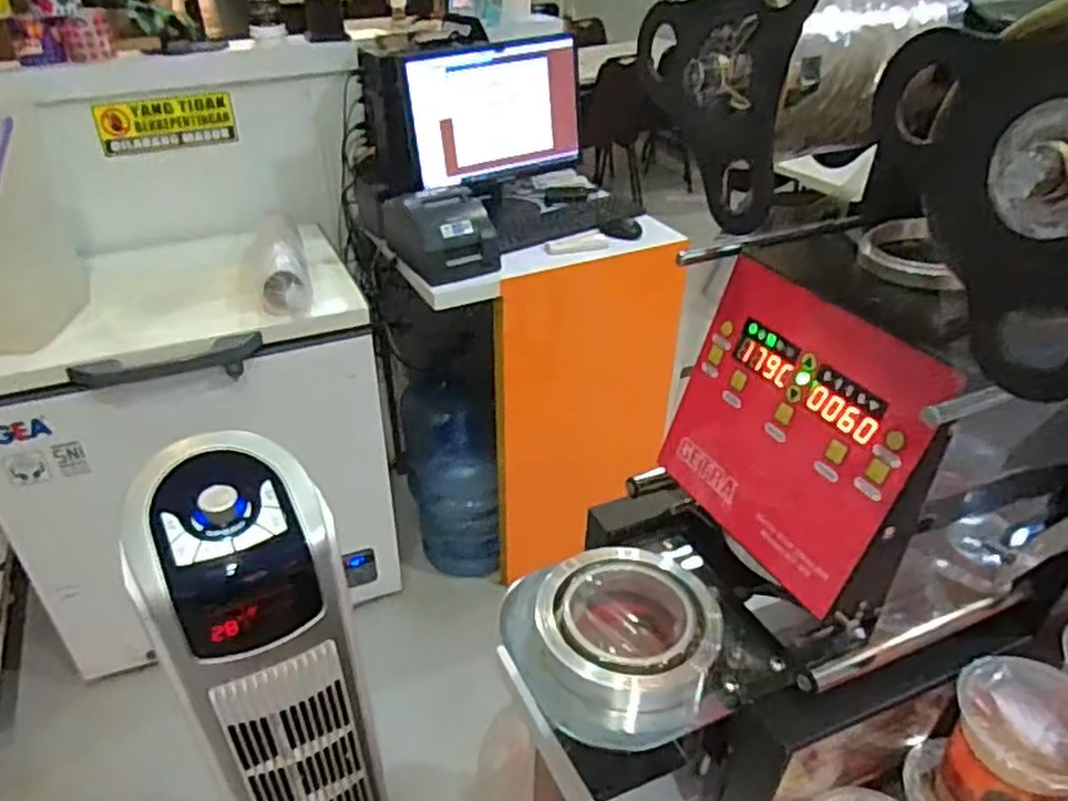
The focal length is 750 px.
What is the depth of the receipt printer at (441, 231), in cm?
155.0
